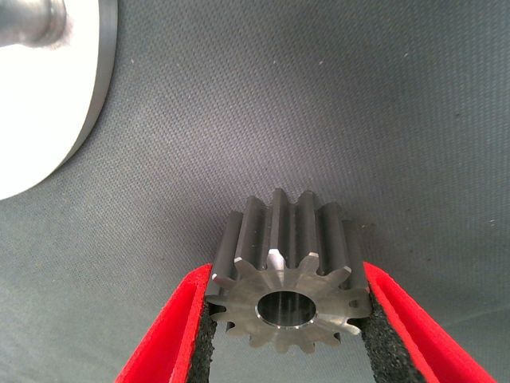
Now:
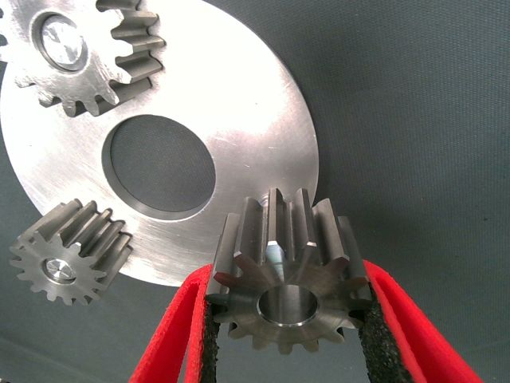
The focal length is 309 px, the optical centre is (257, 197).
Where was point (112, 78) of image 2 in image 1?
out of view
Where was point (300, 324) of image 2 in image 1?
moved
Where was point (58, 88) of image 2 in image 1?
out of view
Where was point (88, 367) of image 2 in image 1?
out of view
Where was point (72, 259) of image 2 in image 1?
out of view
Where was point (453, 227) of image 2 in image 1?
[435, 67]
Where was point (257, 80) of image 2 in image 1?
out of view
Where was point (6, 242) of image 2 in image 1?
out of view
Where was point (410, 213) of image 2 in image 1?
[337, 33]
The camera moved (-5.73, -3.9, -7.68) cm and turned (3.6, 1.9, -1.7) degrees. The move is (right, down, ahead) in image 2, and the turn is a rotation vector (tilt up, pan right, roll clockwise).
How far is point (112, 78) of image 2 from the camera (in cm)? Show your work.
Match in image 1: out of view, so can't triangulate
Depth by eye ≈ 9.5 cm
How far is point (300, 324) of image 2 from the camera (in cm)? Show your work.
Match in image 1: it moved, so can't triangulate
Depth by eye ≈ 8.3 cm
